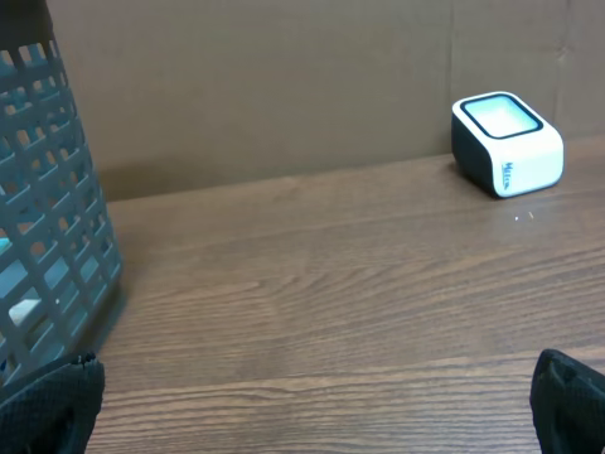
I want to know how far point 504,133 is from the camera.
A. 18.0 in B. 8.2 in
A
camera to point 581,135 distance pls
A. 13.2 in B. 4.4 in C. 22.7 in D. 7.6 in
C
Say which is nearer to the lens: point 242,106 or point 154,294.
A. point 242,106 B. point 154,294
B
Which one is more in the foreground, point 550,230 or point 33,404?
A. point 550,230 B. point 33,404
B
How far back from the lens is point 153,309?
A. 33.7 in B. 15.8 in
B
